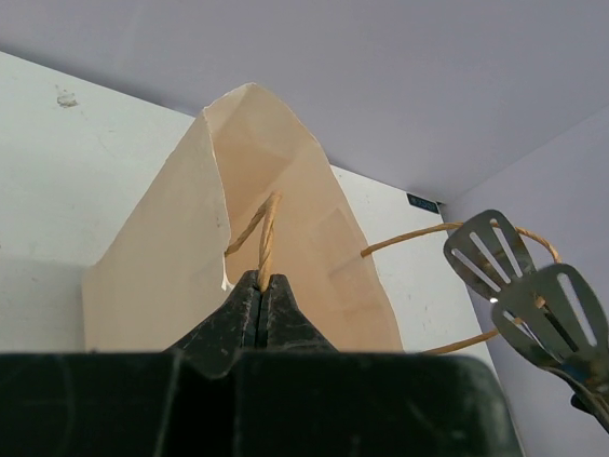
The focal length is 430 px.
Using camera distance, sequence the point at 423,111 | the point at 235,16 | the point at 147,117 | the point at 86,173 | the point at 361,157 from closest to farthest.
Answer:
the point at 86,173
the point at 235,16
the point at 147,117
the point at 423,111
the point at 361,157

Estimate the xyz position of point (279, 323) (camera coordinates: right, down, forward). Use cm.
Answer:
(-0.6, 2.2, 9.6)

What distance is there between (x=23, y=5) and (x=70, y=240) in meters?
0.31

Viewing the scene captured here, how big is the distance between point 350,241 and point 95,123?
0.47 metres

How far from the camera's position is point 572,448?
2.588 feet

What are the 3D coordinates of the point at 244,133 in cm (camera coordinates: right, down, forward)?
(-4.3, -6.8, 30.3)

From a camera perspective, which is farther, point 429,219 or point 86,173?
point 429,219

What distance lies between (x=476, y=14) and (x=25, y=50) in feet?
2.12

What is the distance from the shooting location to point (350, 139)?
2.730 ft

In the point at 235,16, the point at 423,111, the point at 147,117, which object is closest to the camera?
the point at 235,16

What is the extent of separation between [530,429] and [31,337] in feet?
2.93

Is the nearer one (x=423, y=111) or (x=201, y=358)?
(x=201, y=358)

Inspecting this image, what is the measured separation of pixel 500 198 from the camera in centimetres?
98.7

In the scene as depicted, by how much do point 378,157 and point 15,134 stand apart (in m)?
0.64

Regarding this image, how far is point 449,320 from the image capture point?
85.7 cm

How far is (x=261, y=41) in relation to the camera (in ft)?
2.03

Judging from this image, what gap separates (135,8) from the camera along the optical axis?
54.5 cm

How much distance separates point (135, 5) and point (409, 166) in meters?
0.62

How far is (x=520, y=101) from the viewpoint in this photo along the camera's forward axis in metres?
0.80

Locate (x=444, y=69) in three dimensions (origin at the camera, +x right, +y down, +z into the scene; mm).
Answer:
(231, -263, 716)

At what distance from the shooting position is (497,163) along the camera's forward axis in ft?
3.18

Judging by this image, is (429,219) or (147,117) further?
(429,219)

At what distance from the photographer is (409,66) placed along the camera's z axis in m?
0.70
